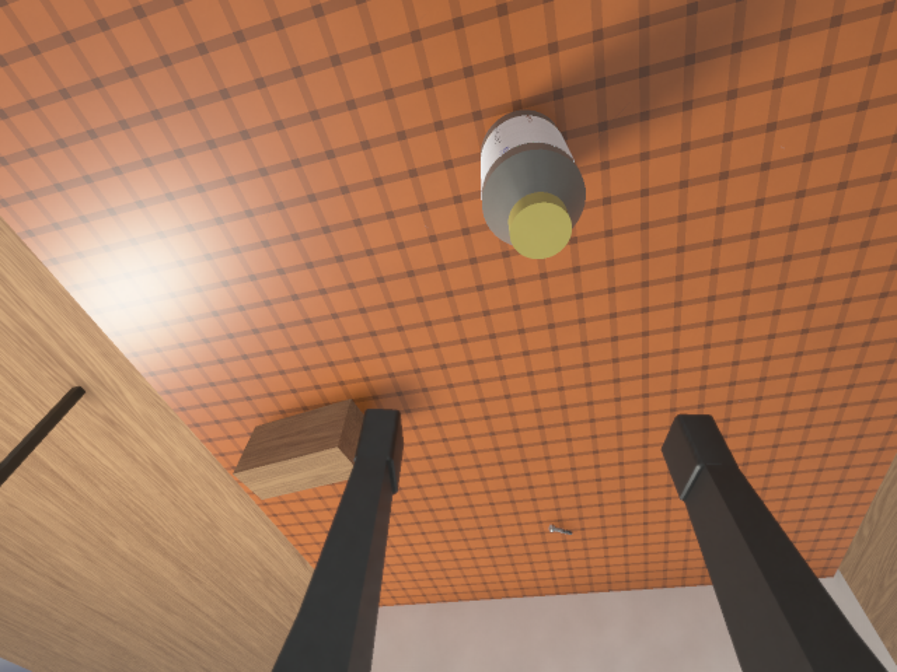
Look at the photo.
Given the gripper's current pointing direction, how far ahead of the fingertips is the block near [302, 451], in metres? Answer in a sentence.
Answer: Only counting the approach direction, the block near [302, 451] is forward of the fingertip plane by 0.185 m.
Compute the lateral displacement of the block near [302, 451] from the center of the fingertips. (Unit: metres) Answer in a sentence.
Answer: The TCP must translate sideways to align with the block near [302, 451], by 0.171 m left.
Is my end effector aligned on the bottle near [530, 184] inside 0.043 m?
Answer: Yes
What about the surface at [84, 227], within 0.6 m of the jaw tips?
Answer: Yes
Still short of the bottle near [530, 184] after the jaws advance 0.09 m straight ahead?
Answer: Yes
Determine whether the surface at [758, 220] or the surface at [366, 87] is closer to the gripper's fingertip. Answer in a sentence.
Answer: Of the surface at [758, 220] and the surface at [366, 87], the fingers are closer to the surface at [366, 87].
